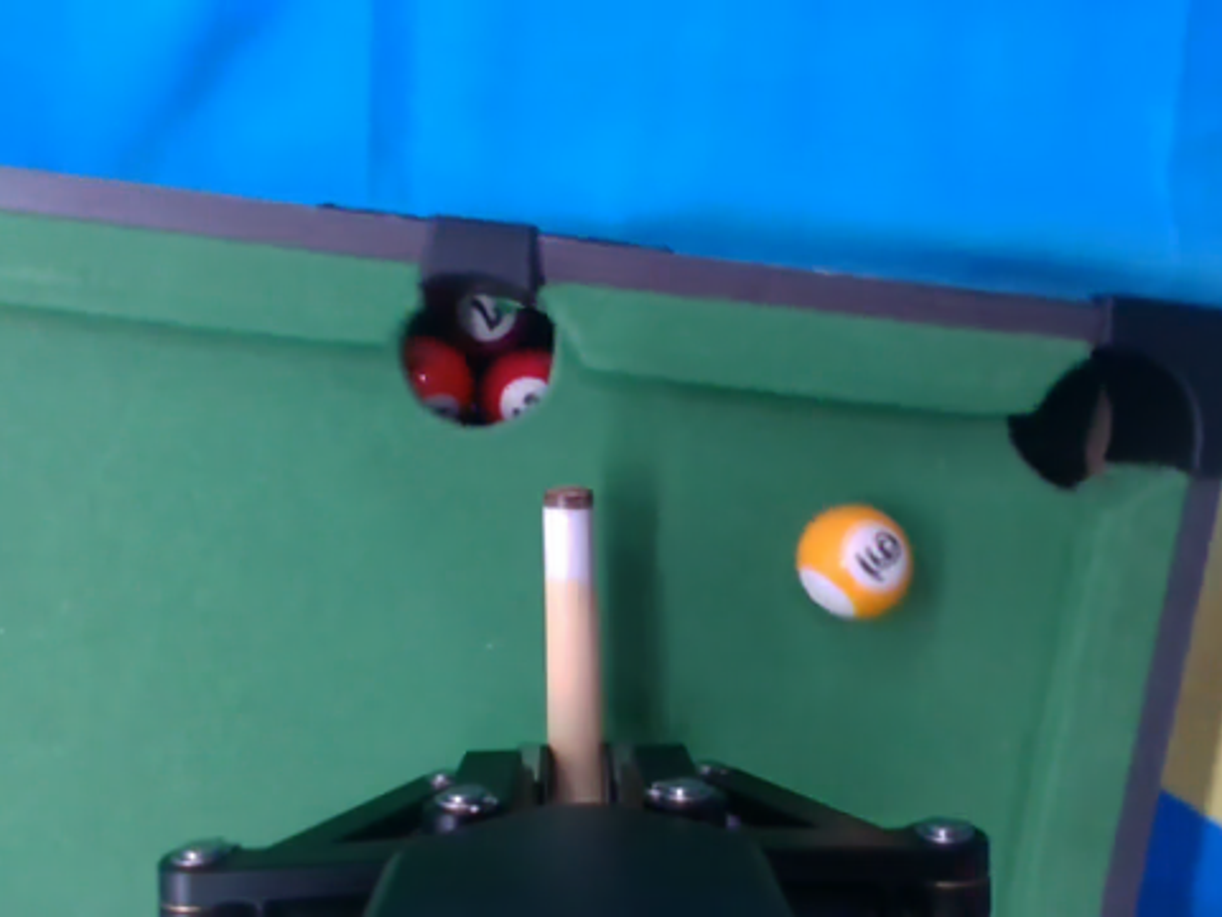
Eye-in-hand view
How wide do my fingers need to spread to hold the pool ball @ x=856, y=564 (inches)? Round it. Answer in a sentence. Width-wise, the pool ball @ x=856, y=564 comes in at 1 in.
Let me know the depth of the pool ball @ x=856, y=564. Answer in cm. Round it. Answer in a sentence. The pool ball @ x=856, y=564 sits 26 cm from the camera.
